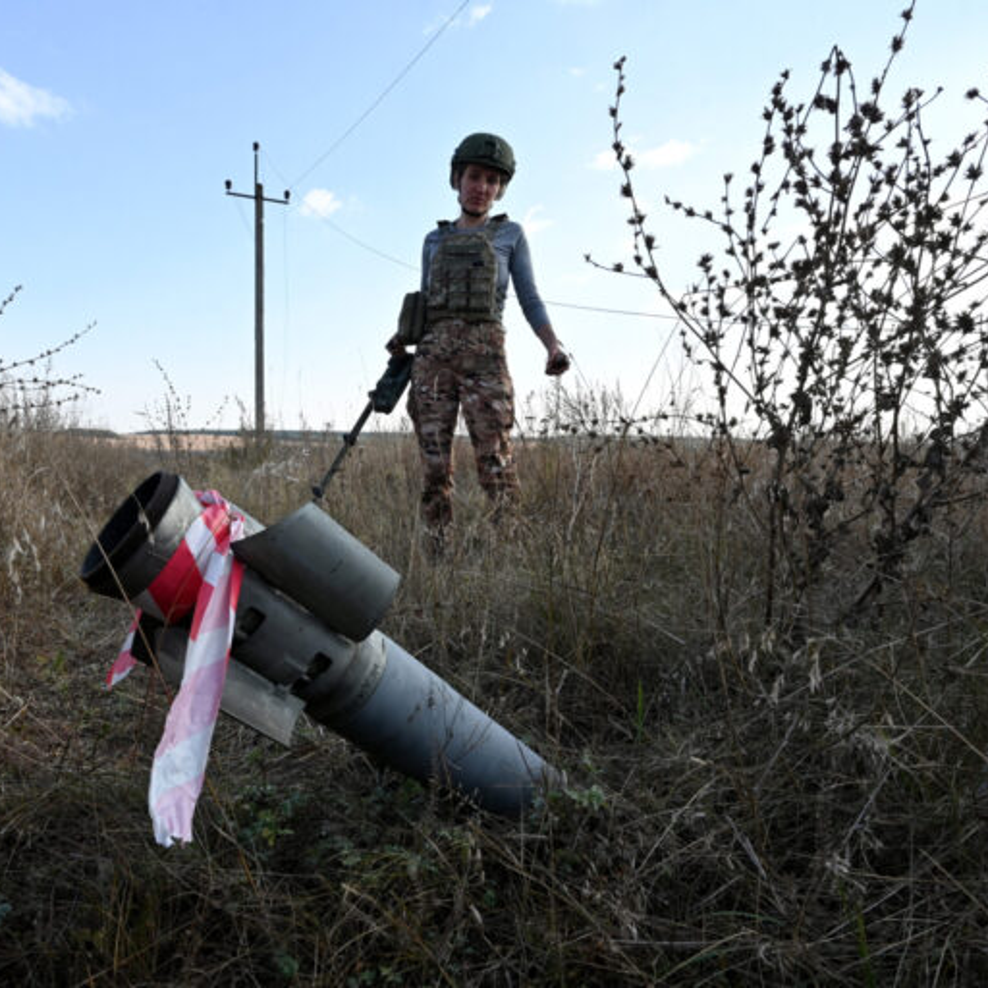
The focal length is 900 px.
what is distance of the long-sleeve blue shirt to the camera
around 3.56 m
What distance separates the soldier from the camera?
around 3.53 m
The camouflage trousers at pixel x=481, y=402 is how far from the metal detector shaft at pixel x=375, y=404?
around 0.45 m
